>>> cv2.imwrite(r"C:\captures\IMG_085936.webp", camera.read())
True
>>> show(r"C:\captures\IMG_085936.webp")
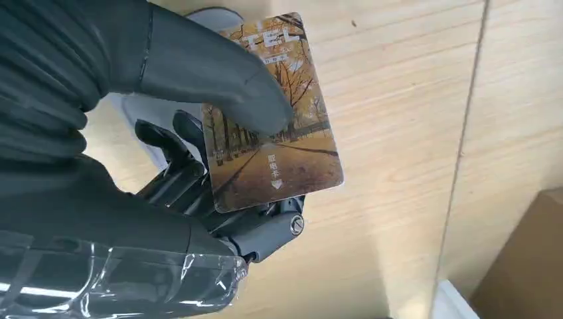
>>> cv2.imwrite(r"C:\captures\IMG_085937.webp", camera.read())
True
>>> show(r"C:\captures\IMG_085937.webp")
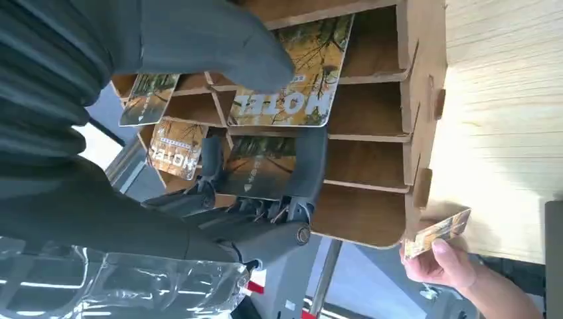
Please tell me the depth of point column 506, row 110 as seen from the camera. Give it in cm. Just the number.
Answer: 20.7
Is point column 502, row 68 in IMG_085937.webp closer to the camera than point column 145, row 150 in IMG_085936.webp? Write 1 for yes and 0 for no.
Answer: 1
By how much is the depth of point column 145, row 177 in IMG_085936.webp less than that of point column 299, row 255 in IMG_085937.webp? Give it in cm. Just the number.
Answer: 117.1
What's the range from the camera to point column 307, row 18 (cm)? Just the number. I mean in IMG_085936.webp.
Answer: 18.1
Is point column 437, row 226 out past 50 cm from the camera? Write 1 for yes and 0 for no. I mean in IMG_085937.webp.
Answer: 0
